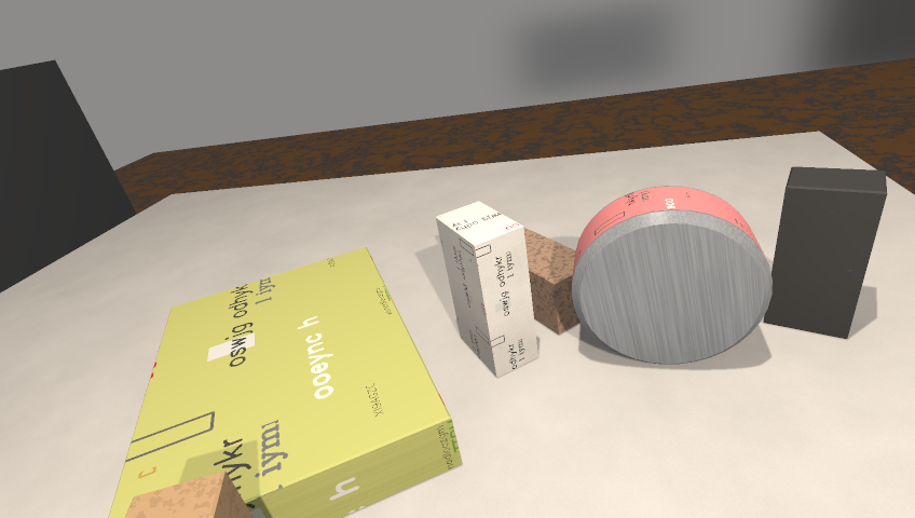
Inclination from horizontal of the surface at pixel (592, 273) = 90°
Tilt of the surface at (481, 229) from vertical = 90°
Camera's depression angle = 29°
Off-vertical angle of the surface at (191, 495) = 90°
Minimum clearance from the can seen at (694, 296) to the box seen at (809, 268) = 1.3 centimeters
